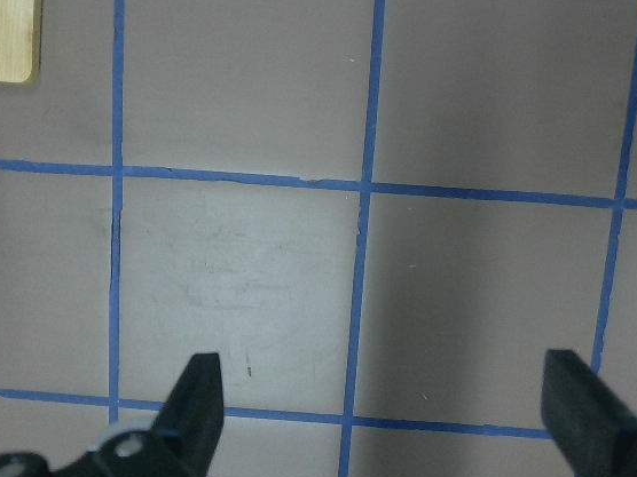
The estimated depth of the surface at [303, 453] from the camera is 0.55 metres.
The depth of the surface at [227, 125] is 0.51 metres.
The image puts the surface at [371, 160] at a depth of 0.50 metres.
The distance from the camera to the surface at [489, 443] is 0.54 metres.
